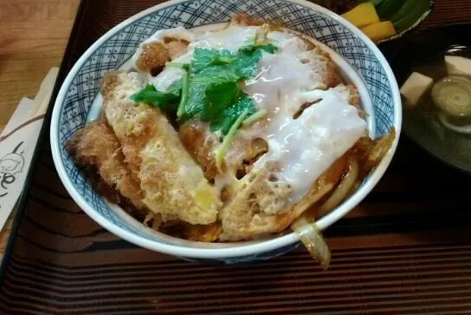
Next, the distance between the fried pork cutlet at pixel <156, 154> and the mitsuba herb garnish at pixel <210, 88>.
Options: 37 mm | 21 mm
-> 37 mm
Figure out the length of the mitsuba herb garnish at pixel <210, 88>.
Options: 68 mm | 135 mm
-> 68 mm
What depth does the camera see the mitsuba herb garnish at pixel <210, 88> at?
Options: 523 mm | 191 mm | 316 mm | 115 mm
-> 316 mm
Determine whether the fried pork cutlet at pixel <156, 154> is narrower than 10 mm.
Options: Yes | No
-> No
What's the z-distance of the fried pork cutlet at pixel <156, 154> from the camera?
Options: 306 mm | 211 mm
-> 306 mm
